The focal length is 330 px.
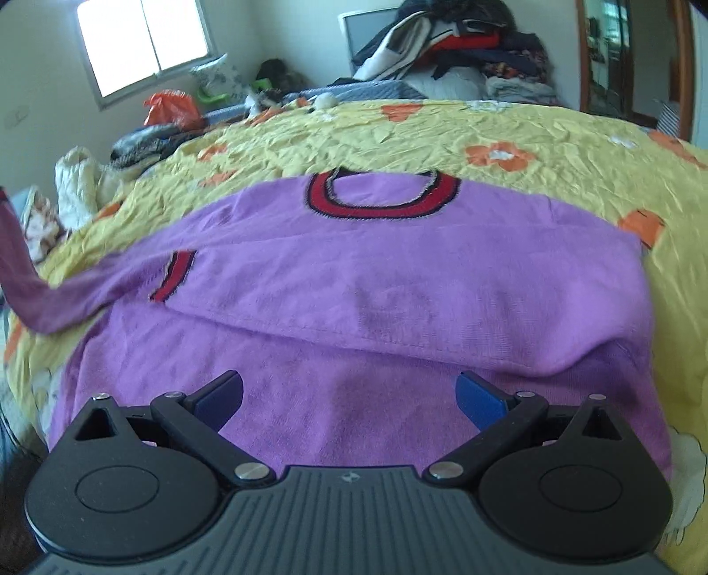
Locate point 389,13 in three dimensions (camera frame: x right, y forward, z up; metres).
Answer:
(0.276, 1.757, 2.076)

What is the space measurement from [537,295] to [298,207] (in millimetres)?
259

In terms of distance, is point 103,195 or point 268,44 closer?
point 103,195

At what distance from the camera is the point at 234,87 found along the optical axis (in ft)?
6.79

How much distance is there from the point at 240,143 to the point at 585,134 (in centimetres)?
67.8

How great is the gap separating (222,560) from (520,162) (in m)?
0.43

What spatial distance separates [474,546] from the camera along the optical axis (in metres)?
0.04

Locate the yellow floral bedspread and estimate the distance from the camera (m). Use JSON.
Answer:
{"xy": [553, 136], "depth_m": 0.401}

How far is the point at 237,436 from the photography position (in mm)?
167

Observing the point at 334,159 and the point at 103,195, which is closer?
the point at 334,159

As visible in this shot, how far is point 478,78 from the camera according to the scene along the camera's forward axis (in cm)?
151.7

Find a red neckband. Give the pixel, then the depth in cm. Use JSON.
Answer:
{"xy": [380, 212], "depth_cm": 30.5}

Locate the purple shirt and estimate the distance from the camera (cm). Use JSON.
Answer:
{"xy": [398, 282], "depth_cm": 22.7}

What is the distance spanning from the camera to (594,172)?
0.30m

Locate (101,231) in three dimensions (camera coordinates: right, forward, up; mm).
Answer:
(-475, 486, 123)

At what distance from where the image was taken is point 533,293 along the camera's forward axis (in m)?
0.19

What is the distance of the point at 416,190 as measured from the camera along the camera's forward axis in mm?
312

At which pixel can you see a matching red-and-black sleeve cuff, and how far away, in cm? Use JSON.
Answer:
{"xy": [175, 276], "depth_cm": 29.9}

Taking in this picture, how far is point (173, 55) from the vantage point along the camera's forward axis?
175.2cm

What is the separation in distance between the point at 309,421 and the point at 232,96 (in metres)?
2.62

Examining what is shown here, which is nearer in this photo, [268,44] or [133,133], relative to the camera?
[133,133]
